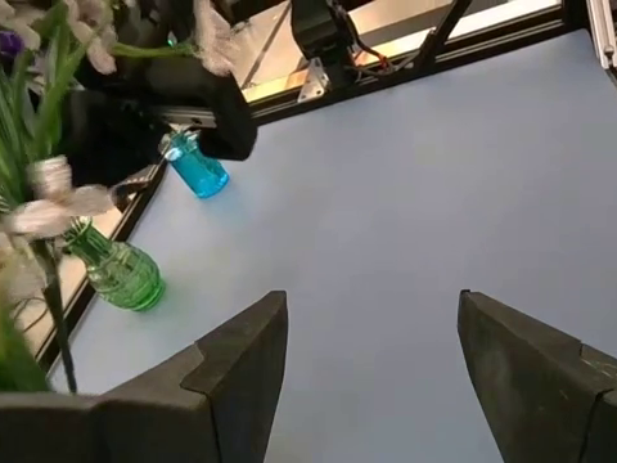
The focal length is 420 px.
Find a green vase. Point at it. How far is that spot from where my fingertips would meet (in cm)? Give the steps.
Where the fingertips would meet: at (375, 308), depth ≈ 11.0 cm
Green vase: at (122, 270), depth ≈ 49.9 cm
Forward = object depth − fingertip depth = 49.9 − 11.0 = 38.9 cm
Right of the fingertips ≈ -26.8 cm
Down from the fingertips ≈ 2.4 cm
Distance = √(forward² + right² + down²) = √(38.9² + (-26.8)² + 2.4²) = 47.3 cm
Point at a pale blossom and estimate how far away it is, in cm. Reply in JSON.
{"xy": [43, 217], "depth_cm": 19.6}
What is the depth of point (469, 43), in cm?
65.8
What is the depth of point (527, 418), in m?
0.075
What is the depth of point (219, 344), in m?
0.075
